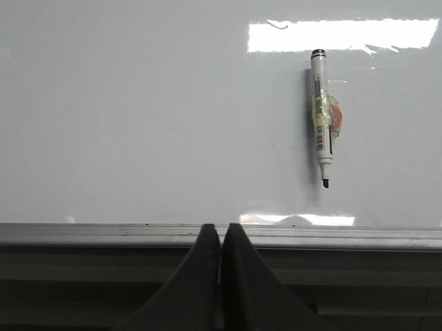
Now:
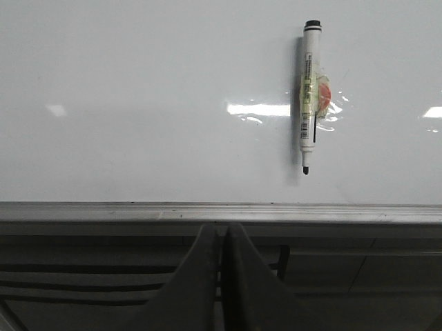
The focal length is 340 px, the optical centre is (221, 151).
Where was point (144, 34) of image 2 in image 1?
[168, 68]
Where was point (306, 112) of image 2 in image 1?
[320, 125]
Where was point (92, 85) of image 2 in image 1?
[118, 111]
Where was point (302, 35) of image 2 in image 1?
[309, 66]
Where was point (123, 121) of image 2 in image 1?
[144, 142]
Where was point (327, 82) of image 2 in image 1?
[337, 104]
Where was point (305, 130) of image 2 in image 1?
[321, 142]
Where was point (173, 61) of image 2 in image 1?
[193, 90]
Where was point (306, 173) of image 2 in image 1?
[326, 186]
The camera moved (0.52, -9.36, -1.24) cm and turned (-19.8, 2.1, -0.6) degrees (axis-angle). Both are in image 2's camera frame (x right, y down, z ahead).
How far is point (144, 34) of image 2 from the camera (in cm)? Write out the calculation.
Match in image 1: (168, 68)
Lens distortion: small
Corrected for the turn = (168, 68) rotated by (19.8, -2.1, 0.6) degrees = (147, -76)
Parallax in y = -76 - 34 = -110 px
Pixels from centre = -76 - 151 = -227 px
Depth = (focal length * move down - pixels from centre * move ahead) / parallax = (340 * (-9.36) - (-227) * (-1.24)) / (-110) = (-3182.4 - 281.48) / (-110) = -3463.88 / (-110) = 31.5 cm
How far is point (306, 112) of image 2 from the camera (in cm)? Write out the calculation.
Match in image 1: (320, 125)
Lens distortion: small
Corrected for the turn = (320, 125) rotated by (19.8, -2.1, 0.6) degrees = (316, 0)
Parallax in y = 0 - 112 = -112 px
Pixels from centre = 0 - 151 = -151 px
Depth = (focal length * move down - pixels from centre * move ahead) / parallax = (340 * (-9.36) - (-151) * (-1.24)) / (-112) = (-3182.4 - 187.24) / (-112) = -3369.64 / (-112) = 30.1 cm
